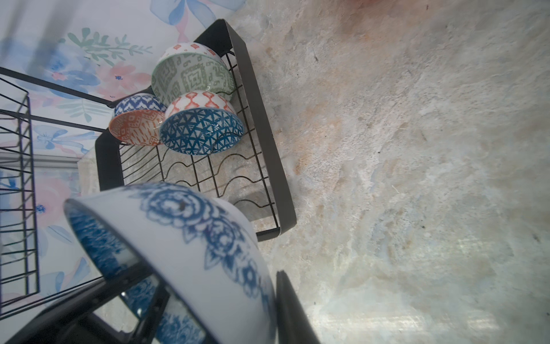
in-plane offset from the tool axis to the blue-floral bowl located at (192, 239) (mm) = 22 to the left; 39 up
fingertips nearer the grey-green patterned bowl located at (190, 68) or the orange-white patterned bowl located at (147, 109) = grey-green patterned bowl
